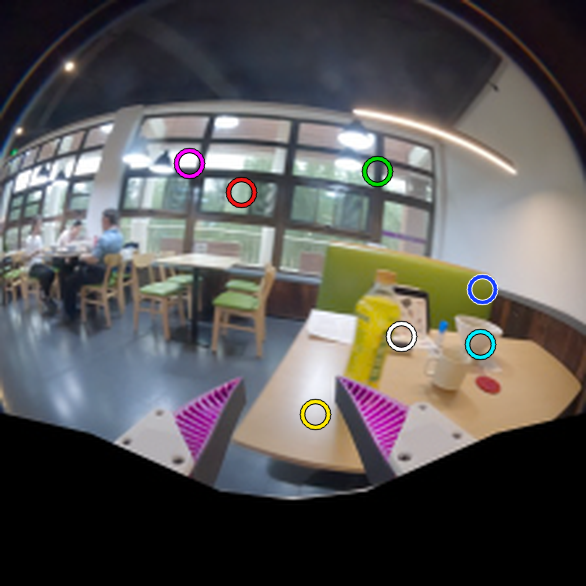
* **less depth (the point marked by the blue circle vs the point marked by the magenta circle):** the point marked by the blue circle
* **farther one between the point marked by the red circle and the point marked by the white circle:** the point marked by the red circle
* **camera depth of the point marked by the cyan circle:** 1.7 ft
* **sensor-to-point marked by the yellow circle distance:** 1.0 ft
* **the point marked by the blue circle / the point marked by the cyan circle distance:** 3.5 ft
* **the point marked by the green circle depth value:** 9.6 ft
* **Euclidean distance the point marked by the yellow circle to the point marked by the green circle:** 11.5 ft
